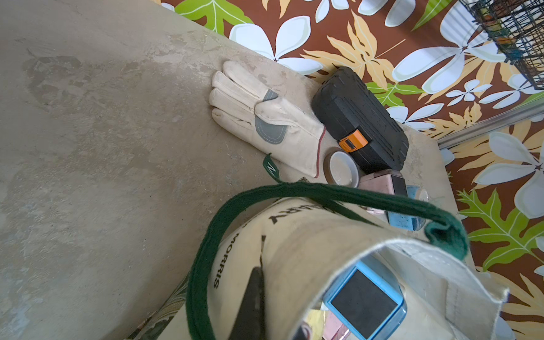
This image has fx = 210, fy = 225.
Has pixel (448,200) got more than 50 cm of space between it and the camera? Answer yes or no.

yes

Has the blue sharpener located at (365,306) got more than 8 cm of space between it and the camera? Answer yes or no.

yes

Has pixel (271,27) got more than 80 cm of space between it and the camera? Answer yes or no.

no

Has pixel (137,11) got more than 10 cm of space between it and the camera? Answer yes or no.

yes

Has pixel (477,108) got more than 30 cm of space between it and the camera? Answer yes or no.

yes

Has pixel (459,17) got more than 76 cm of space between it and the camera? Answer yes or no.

no

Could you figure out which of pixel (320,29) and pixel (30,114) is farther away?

Of pixel (320,29) and pixel (30,114), the more distant from the viewpoint is pixel (320,29).

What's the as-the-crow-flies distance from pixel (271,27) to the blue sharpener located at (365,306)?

The estimated distance from the blue sharpener located at (365,306) to pixel (271,27) is 45.8 cm.

